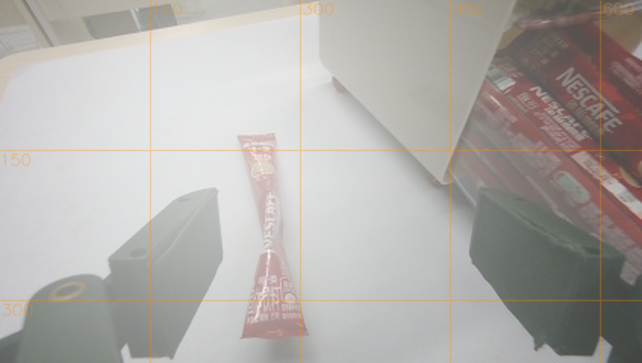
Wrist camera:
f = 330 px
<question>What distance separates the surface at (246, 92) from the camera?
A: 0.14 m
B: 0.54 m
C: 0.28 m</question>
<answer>C</answer>
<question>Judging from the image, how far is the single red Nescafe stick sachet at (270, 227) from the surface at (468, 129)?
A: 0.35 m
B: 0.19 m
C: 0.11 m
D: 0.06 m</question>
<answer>C</answer>
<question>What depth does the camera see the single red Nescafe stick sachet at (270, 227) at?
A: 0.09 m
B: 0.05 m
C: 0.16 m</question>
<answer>C</answer>
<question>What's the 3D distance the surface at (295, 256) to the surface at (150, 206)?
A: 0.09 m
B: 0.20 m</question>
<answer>A</answer>
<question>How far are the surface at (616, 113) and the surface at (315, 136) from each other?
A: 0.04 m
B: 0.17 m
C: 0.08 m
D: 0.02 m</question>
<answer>B</answer>
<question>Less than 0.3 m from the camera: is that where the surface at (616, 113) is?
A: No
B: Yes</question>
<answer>B</answer>
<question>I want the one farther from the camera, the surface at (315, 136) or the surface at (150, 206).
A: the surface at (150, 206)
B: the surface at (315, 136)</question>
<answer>B</answer>
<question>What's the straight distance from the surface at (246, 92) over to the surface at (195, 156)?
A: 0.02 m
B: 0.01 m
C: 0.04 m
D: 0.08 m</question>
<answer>D</answer>
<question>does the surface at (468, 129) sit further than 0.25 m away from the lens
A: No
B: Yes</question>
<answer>A</answer>
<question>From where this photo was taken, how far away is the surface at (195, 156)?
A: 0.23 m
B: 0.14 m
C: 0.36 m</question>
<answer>A</answer>
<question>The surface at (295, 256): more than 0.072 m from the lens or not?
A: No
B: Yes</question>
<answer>B</answer>
